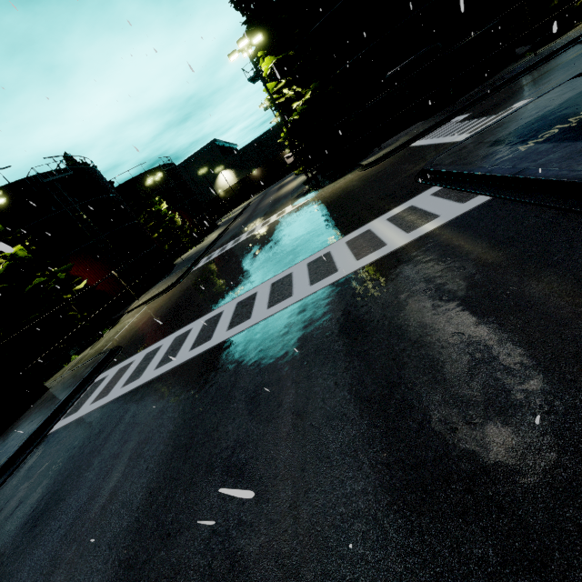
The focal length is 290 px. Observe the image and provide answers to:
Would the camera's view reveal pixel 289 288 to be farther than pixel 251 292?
No

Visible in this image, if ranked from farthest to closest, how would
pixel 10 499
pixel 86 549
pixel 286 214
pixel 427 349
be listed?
pixel 286 214 → pixel 10 499 → pixel 86 549 → pixel 427 349

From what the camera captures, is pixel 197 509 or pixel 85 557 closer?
pixel 197 509

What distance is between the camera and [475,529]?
226cm

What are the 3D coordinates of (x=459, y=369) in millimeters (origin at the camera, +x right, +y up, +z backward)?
(2001, -933, -3451)

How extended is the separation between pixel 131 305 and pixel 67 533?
75.5 feet

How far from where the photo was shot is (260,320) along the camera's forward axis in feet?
25.6

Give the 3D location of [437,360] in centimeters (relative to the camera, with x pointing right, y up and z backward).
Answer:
(188, -89, -372)

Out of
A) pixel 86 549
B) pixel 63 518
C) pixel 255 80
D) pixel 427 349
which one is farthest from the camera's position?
pixel 255 80

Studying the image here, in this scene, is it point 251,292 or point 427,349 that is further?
point 251,292

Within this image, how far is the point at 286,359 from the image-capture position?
18.4 ft

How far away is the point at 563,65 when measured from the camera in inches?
506

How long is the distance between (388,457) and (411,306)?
8.46ft

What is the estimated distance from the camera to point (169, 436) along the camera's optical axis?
221 inches

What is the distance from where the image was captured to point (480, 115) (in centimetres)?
1352

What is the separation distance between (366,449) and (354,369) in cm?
128

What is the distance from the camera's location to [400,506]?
8.69 feet

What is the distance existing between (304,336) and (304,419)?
2022mm

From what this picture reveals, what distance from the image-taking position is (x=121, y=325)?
19.4m

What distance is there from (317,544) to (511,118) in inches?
502

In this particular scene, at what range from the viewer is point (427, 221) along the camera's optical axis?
7.27 m

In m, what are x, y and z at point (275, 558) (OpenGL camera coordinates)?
(-0.15, -2.62, -2.85)

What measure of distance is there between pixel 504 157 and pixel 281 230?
1123 cm
